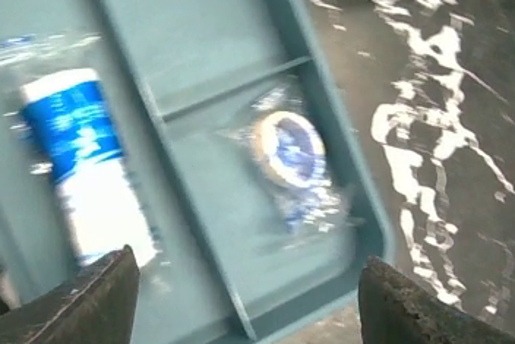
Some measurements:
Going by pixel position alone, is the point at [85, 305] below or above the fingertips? below
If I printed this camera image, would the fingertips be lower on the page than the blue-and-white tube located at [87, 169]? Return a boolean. true
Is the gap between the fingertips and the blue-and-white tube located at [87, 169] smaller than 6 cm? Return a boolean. false
